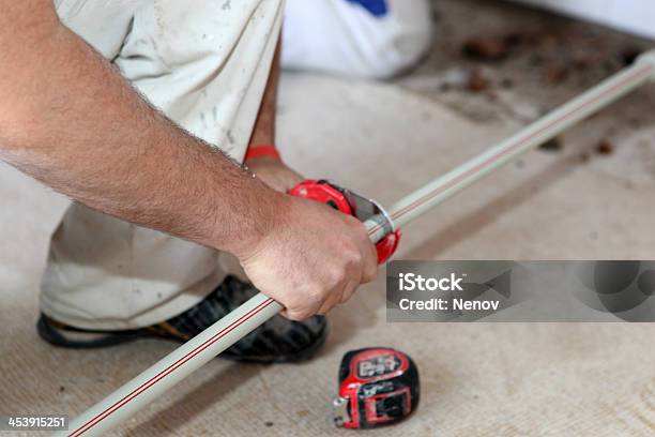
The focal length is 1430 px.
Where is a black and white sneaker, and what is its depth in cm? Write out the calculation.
Location: (199, 319)
Edge pixels: (36, 328), (325, 330)
Size in pixels = √((325 - 36)² + (330 - 328)²) = 289 px
Physical size ≈ 28.7 cm
Distance = focal length × physical size / size in pixels = 1430 × 28.7 / 289 = 142.0 cm
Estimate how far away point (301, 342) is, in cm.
141.5
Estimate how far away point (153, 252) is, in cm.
137.3
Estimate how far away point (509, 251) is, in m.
1.620
